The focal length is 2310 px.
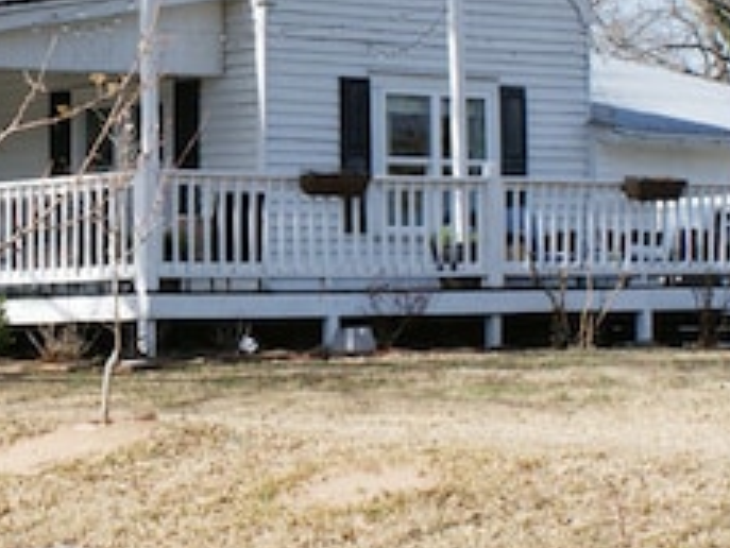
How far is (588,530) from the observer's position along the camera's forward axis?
33.1 feet

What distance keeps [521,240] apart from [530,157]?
340 cm

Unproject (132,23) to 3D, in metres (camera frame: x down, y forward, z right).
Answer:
(-2.36, 21.61, -2.19)

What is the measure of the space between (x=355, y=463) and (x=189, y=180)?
28.6ft

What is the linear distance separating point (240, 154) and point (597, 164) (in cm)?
534

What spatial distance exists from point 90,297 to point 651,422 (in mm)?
7306

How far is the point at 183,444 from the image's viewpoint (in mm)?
12918

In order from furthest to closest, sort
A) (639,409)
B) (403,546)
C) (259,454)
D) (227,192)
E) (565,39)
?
(565,39), (227,192), (639,409), (259,454), (403,546)

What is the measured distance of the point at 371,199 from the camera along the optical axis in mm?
22056

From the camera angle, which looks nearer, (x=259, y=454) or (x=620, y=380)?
(x=259, y=454)

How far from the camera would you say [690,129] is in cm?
2909

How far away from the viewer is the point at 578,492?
1072cm

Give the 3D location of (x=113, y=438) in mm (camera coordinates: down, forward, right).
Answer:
(942, 13225, -1441)

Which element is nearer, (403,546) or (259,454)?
(403,546)

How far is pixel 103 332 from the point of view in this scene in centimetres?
2136

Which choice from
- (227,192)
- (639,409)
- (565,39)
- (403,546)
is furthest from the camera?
(565,39)

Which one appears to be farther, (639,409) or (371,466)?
(639,409)

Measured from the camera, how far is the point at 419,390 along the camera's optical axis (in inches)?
672

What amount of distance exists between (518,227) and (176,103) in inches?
152

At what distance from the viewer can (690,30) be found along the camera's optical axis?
4985 centimetres

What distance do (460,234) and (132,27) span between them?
3.75 meters

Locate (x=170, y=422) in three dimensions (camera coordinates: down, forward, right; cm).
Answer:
(88, 1380, -116)

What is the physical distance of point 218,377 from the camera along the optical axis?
1823 cm
